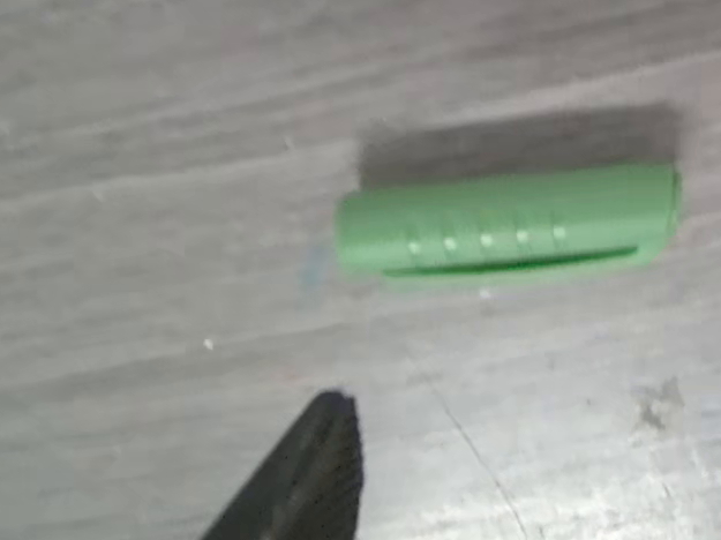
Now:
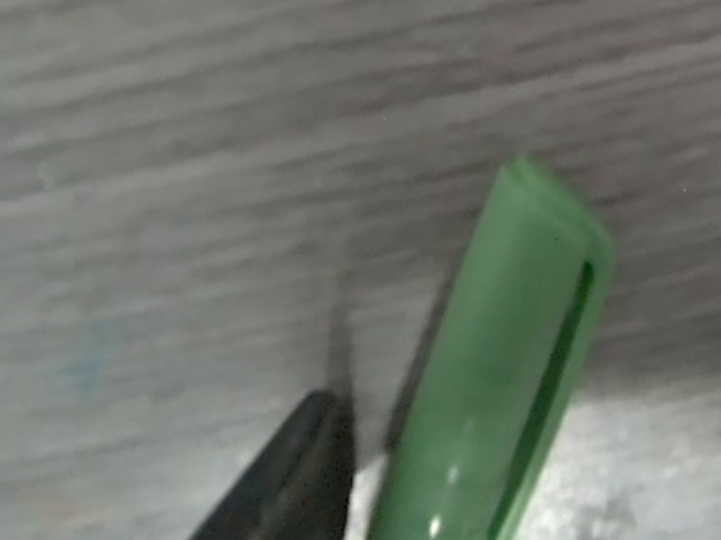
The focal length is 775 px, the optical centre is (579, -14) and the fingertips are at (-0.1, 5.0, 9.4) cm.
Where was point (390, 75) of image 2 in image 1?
[510, 73]
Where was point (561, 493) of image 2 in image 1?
[628, 378]
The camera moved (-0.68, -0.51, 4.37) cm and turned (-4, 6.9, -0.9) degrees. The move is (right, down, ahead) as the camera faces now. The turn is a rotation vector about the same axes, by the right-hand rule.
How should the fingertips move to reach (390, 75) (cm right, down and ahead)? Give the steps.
In image 1: (510, 73)
Lens distortion: small
Corrected for the turn = (510, 73) rotated by (4, -6.9, 0.9) degrees = (414, 18)
Disparity in y = 18 - 75 = -57 px
Pixels from centre = 18 - (-14) = 32 px
Depth = (focal length * move down - pixels from centre * move ahead) / disparity = (775 * (-0.51) - 32 * 4.37) / (-57) = (-395.25 - 139.84) / (-57) = -535.09 / (-57) = 9.4 cm
Right of the camera = (x - centre x) * depth / focal length = (390 - 579) * 9.4 / 775 = -2.3 cm
Down from the camera = (y - centre y) * depth / focal length = (75 - (-14)) * 9.4 / 775 = 1.1 cm
From the fingertips = (right, down, depth) - fingertips = (-2.3, 1.1, 9.4) - (-0.1, 5.0, 9.4) = (-2.2, -3.9, 0.0) cm
If I closed now, would that point be between the fingertips? no
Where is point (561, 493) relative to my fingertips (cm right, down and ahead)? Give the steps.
In image 1: (628, 378)
Lens distortion: small
Corrected for the turn = (628, 378) rotated by (4, -6.9, 0.9) degrees = (529, 312)
Disparity in y = 312 - 493 = -181 px
Pixels from centre = 312 - (-14) = 326 px
Depth = (focal length * move down - pixels from centre * move ahead) / disparity = (775 * (-0.51) - 326 * 4.37) / (-181) = (-395.25 - 1424.62) / (-181) = -1819.87 / (-181) = 10.1 cm
Right of the camera ≈ -0.2 cm
Down from the camera ≈ 6.2 cm
From the fingertips = (right, down, depth) - fingertips = (-0.2, 6.2, 10.1) - (-0.1, 5.0, 9.4) = (-0.1, 1.2, 0.7) cm
If I closed now, would that point be between the fingertips? maybe
